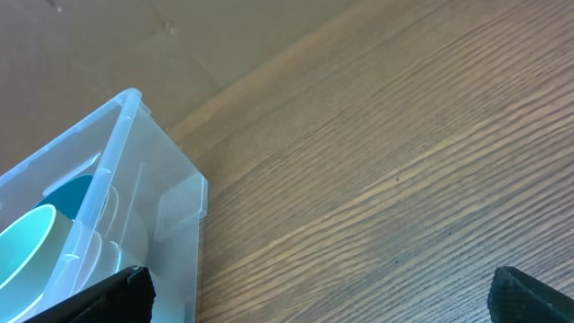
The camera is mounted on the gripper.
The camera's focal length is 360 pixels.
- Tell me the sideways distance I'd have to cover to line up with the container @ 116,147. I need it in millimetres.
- left by 161 mm
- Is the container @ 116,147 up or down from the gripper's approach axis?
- down
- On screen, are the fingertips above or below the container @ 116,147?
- below
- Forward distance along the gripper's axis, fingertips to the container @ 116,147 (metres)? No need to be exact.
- 0.19 m
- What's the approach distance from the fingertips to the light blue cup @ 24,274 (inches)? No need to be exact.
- 3 in
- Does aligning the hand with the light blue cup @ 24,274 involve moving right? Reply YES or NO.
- NO
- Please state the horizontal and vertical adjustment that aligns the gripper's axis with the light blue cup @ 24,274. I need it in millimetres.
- left by 172 mm / down by 77 mm
